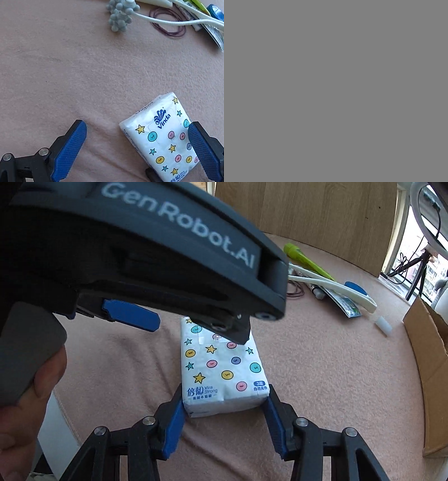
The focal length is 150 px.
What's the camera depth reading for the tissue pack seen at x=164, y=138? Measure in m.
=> 0.106
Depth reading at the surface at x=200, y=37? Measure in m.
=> 0.177
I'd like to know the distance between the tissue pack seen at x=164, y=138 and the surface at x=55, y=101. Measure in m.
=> 0.099
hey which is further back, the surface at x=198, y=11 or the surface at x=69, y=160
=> surface at x=198, y=11
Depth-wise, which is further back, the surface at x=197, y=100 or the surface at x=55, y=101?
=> surface at x=197, y=100
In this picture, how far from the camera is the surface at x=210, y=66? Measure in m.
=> 0.167
